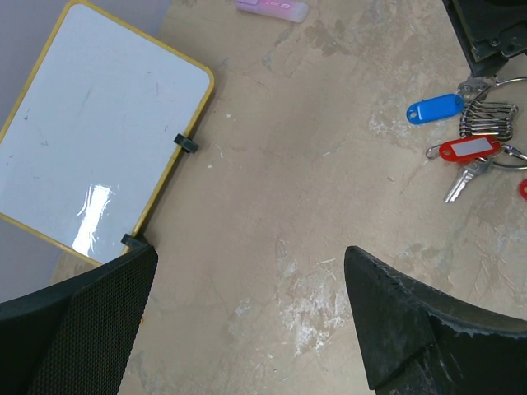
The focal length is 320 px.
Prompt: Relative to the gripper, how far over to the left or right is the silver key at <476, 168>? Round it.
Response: right 0.19 metres

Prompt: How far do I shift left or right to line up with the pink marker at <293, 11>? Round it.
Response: right 0.04 metres

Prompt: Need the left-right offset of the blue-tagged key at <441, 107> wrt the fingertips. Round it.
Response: right 0.17 metres

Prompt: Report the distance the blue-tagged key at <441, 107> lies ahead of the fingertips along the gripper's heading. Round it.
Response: approx. 0.18 metres

